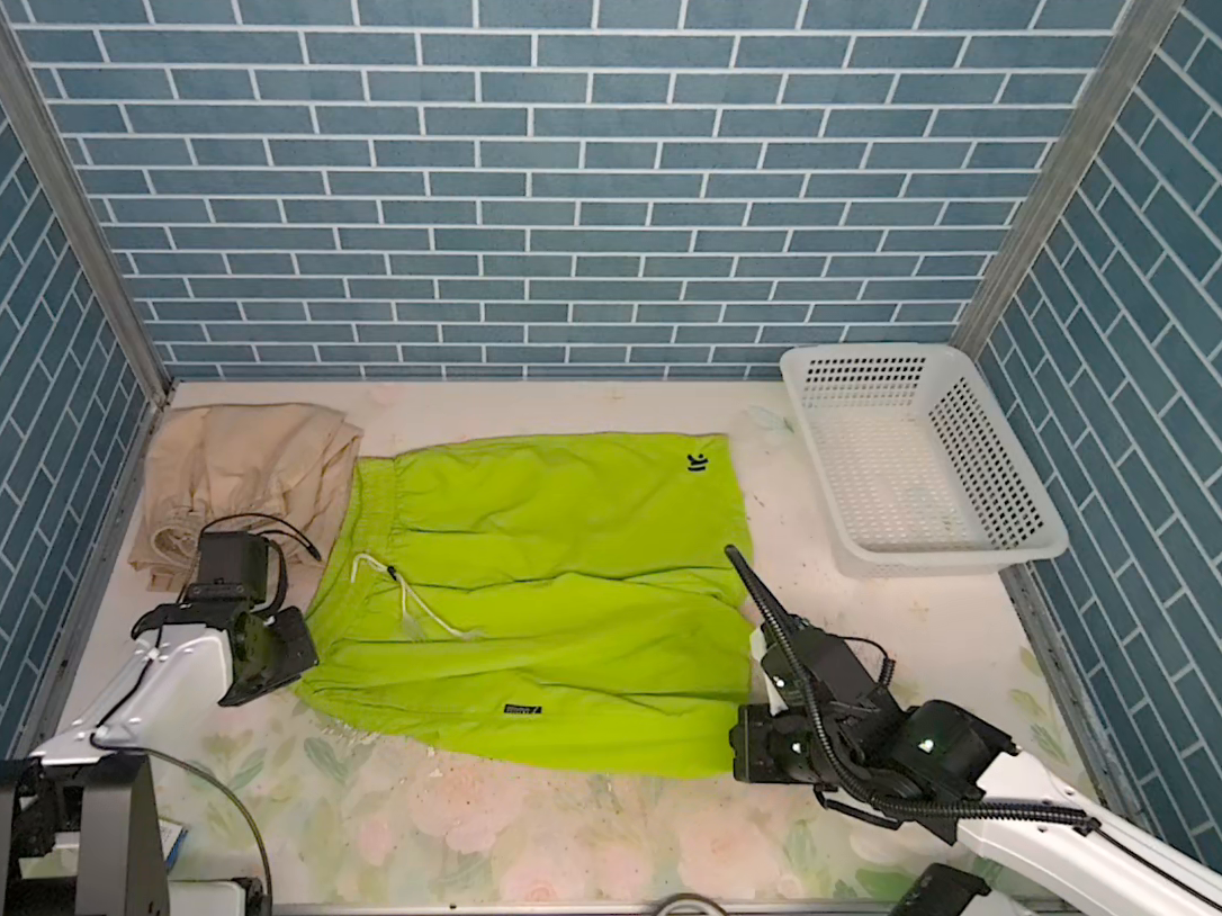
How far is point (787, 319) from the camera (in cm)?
119.9
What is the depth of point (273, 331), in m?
1.227
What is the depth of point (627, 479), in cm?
114.0
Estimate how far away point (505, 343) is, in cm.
124.0
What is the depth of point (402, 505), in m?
1.085
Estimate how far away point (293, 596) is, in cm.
101.8
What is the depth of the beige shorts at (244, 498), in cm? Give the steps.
True size ≈ 25.5 cm
Opposite edges: (146, 496), (343, 500)
Apparent size = √((343 - 146)² + (500 - 496)²) = 197 px
Focal length ≈ 830 px
Distance from the camera = focal length × true size / apparent size = 830 × 25.5 / 197 = 107.4 cm
